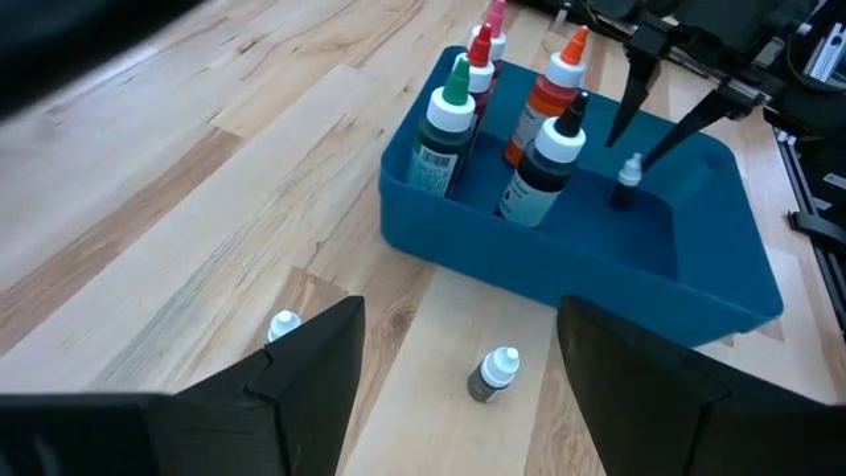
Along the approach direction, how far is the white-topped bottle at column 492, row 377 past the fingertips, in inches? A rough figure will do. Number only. 4
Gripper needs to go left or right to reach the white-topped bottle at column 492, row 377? right
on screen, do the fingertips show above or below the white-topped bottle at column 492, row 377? above
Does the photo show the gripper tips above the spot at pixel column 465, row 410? yes
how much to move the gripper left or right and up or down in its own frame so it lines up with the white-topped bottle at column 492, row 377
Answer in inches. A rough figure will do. 1 right and 4 down
